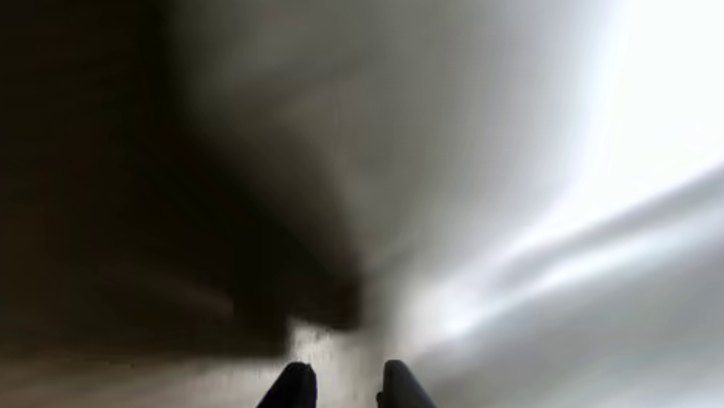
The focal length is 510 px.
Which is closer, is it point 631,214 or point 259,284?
point 259,284

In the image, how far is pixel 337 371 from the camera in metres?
0.109

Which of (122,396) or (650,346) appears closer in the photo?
(122,396)

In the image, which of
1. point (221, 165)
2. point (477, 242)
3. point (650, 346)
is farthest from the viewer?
point (650, 346)

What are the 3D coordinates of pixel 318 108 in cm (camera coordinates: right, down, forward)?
(-0.8, -1.7, 8.8)

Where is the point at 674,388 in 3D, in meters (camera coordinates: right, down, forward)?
(0.089, 0.053, 0.147)

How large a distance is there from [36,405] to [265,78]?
7.4 centimetres

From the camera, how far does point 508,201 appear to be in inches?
4.20

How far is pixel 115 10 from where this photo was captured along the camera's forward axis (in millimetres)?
73

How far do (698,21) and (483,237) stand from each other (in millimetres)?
61

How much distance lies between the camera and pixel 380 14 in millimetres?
86

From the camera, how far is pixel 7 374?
0.287 feet

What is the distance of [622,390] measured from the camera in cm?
14.0

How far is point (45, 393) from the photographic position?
0.298 feet

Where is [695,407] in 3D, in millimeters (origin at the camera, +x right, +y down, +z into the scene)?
(98, 60, 153)

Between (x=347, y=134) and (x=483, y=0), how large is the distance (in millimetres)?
33

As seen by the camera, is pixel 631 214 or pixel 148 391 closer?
pixel 148 391

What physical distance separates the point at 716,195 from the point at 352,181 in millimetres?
91

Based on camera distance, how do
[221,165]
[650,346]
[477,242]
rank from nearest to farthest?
[221,165], [477,242], [650,346]

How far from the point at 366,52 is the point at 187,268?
0.164ft

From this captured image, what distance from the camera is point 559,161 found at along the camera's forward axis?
10.7 centimetres

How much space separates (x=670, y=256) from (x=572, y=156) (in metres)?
0.043

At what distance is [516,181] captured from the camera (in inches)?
4.16
